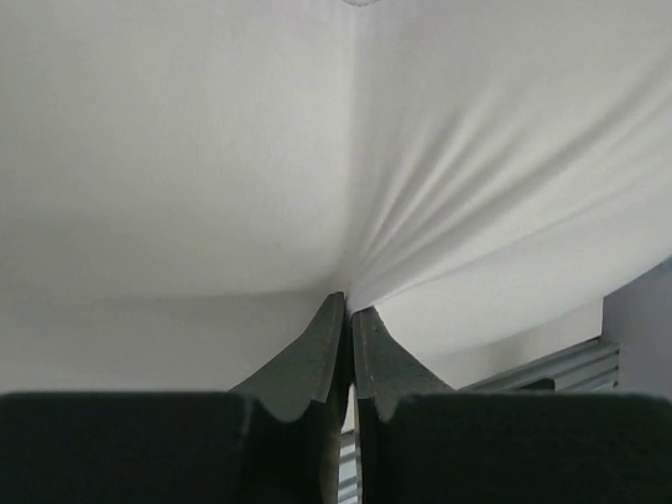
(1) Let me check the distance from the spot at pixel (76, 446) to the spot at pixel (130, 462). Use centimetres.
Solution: 0.4 cm
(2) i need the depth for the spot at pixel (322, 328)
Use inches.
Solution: 4.4 in
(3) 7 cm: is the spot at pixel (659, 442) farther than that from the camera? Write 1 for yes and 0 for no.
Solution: 0
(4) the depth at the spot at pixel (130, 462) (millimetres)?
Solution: 32 mm
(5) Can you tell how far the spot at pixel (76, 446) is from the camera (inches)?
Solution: 1.3 in
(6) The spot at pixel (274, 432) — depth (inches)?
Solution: 1.7 in
